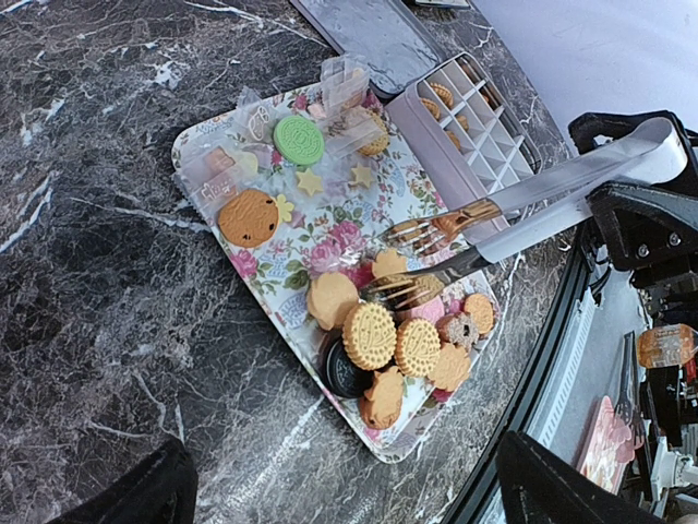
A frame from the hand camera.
If rows were numbered upward starting from the bottom edge, which of the green round cookie located at column 299, row 141 or the tan cookie located at column 333, row 295 would be in a lower-numbered row?
=> The tan cookie.
Taking image rows numbered from the top, is the row of the green round cookie located at column 299, row 141 minus the row of the tan cookie located at column 333, row 295 negative or positive?
=> Negative.
